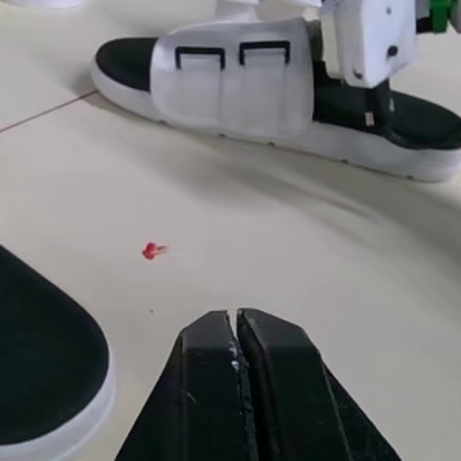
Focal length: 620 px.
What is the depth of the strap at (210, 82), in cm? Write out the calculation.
Actual span ≈ 10.1 cm
Opposite edges: (150, 85), (311, 77)
Apparent span = √((311 - 150)² + (85 - 77)²) = 161 px
Distance = focal length · actual span / apparent span = 620 · 10.1 / 161 = 38.9 cm
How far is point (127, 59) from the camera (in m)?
0.428
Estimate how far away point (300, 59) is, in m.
0.373
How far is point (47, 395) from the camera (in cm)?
20.9
